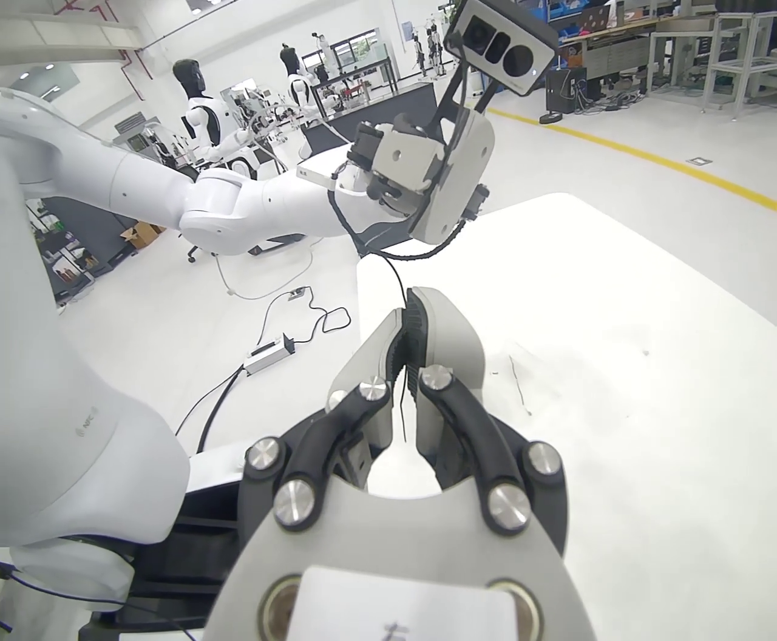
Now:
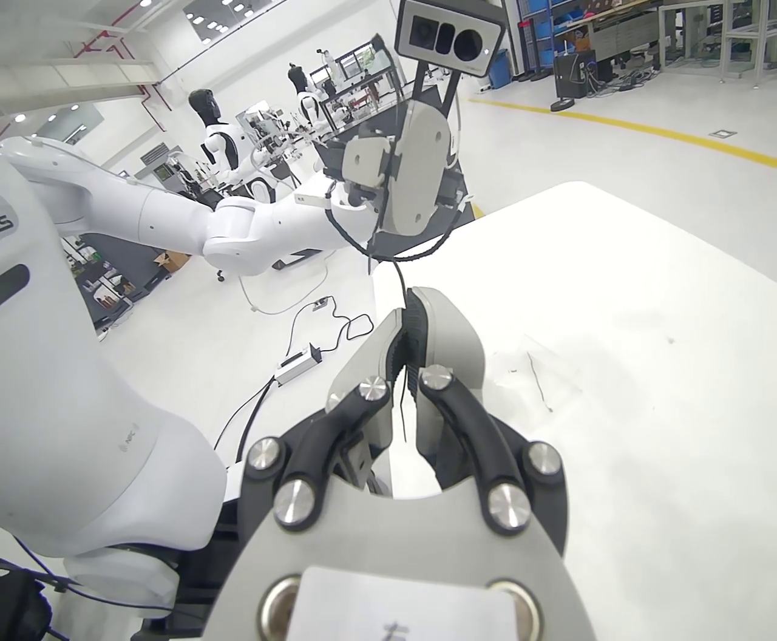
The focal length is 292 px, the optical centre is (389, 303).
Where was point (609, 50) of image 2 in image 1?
[600, 69]
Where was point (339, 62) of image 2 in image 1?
[333, 48]
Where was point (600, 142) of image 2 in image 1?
[582, 158]
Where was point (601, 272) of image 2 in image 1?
[583, 282]
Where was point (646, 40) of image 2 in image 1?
[636, 64]
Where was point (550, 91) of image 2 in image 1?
[540, 103]
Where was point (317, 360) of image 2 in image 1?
[290, 351]
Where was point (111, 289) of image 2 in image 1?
[72, 262]
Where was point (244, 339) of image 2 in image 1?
[214, 324]
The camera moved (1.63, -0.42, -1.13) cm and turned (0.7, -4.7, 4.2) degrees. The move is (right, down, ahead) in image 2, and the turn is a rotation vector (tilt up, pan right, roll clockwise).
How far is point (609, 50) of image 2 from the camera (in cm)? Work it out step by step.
Match in image 1: (600, 69)
Lens distortion: too large to triangulate
Depth ≈ 299.3 cm
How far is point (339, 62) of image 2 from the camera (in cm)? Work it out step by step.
Match in image 1: (333, 48)
Lens distortion: too large to triangulate
Depth ≈ 480.5 cm
